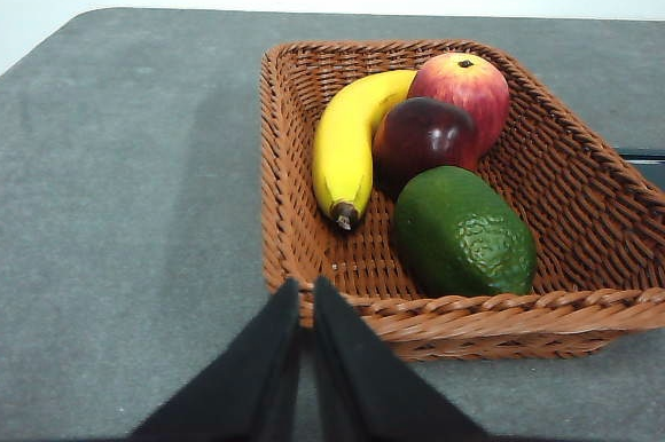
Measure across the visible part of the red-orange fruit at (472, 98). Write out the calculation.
Actual size: about 6.6 cm
Endpoints: (427, 61), (504, 125)
Apparent size = sqrt((504 - 427)^2 + (125 - 61)^2) = 100 px
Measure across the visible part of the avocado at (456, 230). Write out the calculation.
Actual size: about 6.5 cm
Endpoints: (393, 230), (530, 230)
Apparent size = 530 - 393 = 137 px
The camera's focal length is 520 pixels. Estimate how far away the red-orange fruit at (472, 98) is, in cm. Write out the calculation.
Distance = focal length * actual size / apparent size = 520 * 6.6 / 100 = 34.3 cm
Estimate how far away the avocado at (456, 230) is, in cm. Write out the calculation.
Distance = focal length * actual size / apparent size = 520 * 6.5 / 137 = 24.7 cm
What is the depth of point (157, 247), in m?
0.304
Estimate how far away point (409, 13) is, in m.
0.705
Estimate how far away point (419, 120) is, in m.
0.302
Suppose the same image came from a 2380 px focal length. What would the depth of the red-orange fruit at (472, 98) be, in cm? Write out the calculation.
Distance = focal length * actual size / apparent size = 2380 * 6.6 / 100 = 157.1 cm
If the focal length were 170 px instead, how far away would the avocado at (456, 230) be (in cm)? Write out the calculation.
Distance = focal length * actual size / apparent size = 170 * 6.5 / 137 = 8.1 cm
